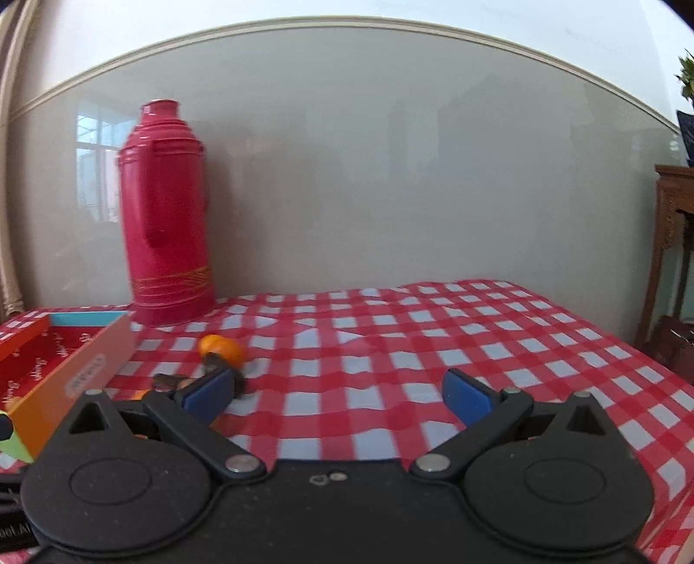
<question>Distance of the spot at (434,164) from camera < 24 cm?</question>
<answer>No.</answer>
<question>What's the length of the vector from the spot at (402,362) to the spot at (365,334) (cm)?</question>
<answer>8.6</answer>
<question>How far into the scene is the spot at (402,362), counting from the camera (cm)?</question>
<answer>33.4</answer>
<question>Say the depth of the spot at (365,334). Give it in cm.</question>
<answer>41.0</answer>
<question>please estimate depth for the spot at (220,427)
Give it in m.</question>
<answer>0.241</answer>
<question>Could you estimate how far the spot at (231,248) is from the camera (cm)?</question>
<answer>58.1</answer>
